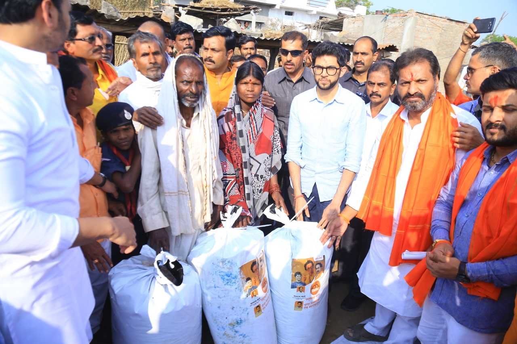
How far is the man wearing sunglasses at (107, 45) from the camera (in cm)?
323.4
